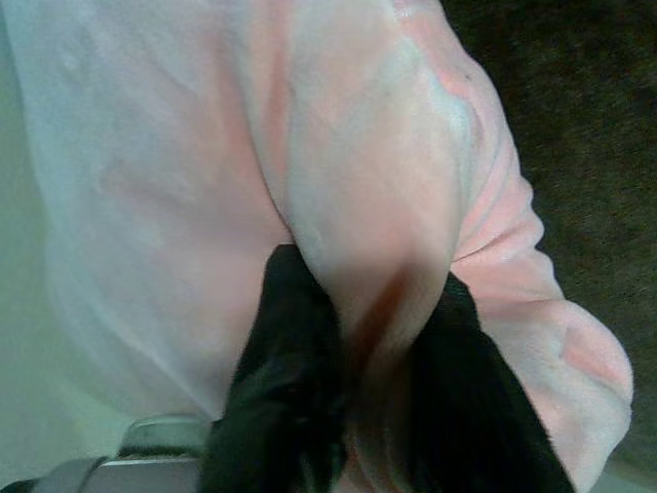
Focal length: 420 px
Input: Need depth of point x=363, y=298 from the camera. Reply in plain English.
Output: Point x=363, y=298 sits 6.3 cm from the camera.
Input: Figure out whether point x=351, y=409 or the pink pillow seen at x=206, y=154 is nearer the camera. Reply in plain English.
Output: In the depth comparison of the pink pillow seen at x=206, y=154 and point x=351, y=409, the closer one is point x=351, y=409.
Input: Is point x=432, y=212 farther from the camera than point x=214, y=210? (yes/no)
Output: no
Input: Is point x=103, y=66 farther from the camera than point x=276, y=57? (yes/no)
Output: yes
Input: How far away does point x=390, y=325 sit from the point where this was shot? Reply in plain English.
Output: The depth of point x=390, y=325 is 6.3 cm.
